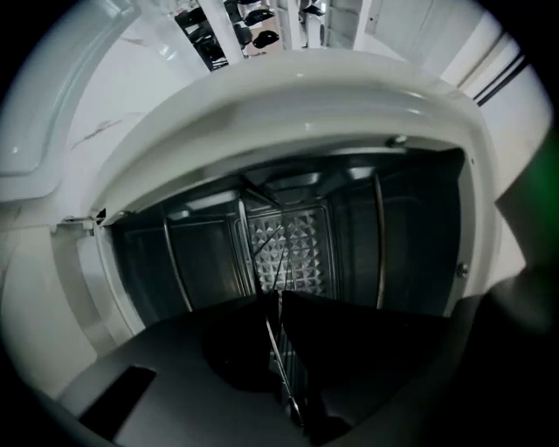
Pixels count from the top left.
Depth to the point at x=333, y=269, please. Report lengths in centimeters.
About 28.2 cm from the camera.
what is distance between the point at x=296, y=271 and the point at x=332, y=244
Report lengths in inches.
About 4.0 in apart.
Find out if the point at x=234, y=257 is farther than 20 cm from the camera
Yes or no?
Yes.
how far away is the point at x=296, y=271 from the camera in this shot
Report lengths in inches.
Around 11.6 in.
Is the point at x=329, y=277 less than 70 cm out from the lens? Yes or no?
Yes.
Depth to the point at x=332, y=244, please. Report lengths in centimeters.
Estimated at 27.8 cm.
